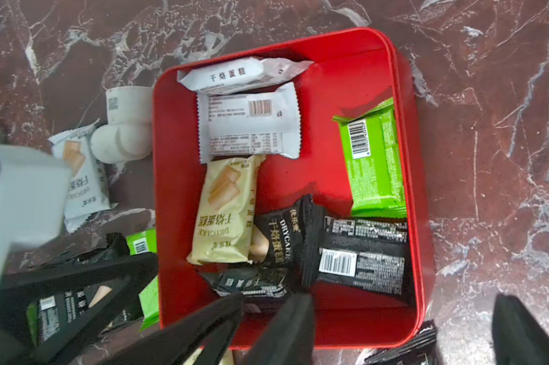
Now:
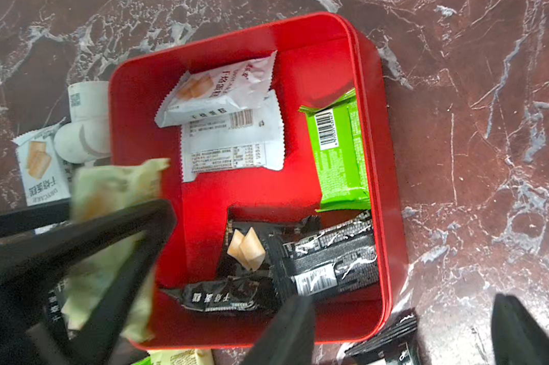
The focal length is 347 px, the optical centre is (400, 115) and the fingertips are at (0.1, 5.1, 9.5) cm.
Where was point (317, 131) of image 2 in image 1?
[350, 140]
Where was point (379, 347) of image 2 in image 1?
[398, 356]
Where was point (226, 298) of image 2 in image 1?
[256, 283]
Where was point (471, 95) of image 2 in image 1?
[495, 114]
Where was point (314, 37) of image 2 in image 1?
[348, 49]
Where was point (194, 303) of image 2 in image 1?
[227, 287]
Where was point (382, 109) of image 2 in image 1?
[415, 123]
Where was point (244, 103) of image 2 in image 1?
[278, 112]
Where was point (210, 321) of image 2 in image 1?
[237, 316]
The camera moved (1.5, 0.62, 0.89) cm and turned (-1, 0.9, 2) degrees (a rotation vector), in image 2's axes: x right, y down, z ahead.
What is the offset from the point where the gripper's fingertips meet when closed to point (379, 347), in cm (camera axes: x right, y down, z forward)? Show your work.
In image 1: (398, 356)
Lens distortion: small
With the camera's turn undone = (398, 356) rotated by (1, -0.9, -2) degrees = (401, 347)
Parallax in x = 401 - 379 = 22 px
Pixels from centre = 401 - 400 = 1 px
Depth = (focal length · move right - pixels from centre · move ahead) / parallax = (347 · 1.5 - 1 · 0.89) / 22 = (520.5 - 0.89) / 22 = 519.61 / 22 = 23.6 cm
Right of the camera ≈ -1.4 cm
Down from the camera ≈ 14.8 cm
Offset = (right, down, depth) - fingertips = (-1.4, 14.8, 23.6) - (0.1, 5.1, 9.5) = (-1.5, 9.7, 14.1) cm
Between the fingers? no
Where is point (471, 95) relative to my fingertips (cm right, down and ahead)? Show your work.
In image 1: (495, 114)
Lens distortion: small
With the camera's turn undone = (495, 114) rotated by (1, -0.9, -2) degrees = (489, 105)
Parallax in x = 489 - 471 = 18 px
Pixels from centre = 489 - 400 = 89 px
Depth = (focal length · move right - pixels from centre · move ahead) / parallax = (347 · 1.5 - 89 · 0.89) / 18 = (520.5 - 79.21) / 18 = 441.29 / 18 = 24.5 cm
Right of the camera = (x - centre x) · depth / focal length = (471 - 400) · 24.5 / 347 = 5.0 cm
Down from the camera = (y - centre y) · depth / focal length = (95 - 115) · 24.5 / 347 = -1.4 cm
Offset = (right, down, depth) - fingertips = (5.0, -1.4, 24.5) - (0.1, 5.1, 9.5) = (4.9, -6.5, 15.0) cm
Between the fingers? no
